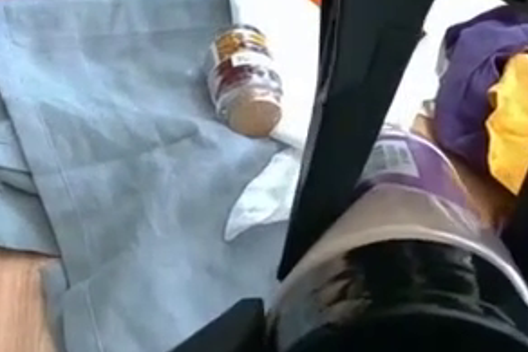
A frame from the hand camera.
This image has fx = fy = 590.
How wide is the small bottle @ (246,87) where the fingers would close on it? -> 0.039 metres
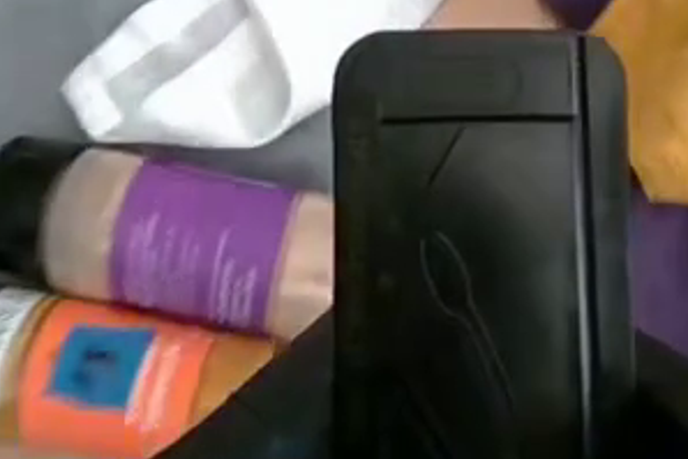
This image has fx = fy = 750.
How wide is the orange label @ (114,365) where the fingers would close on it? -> 0.049 metres
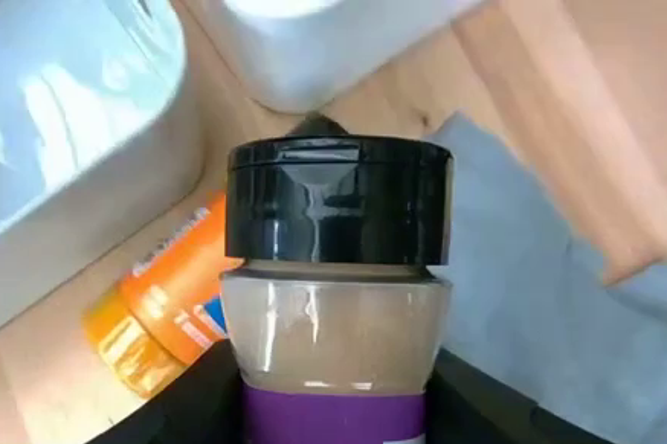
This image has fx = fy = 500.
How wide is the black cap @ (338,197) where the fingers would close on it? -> 0.020 metres
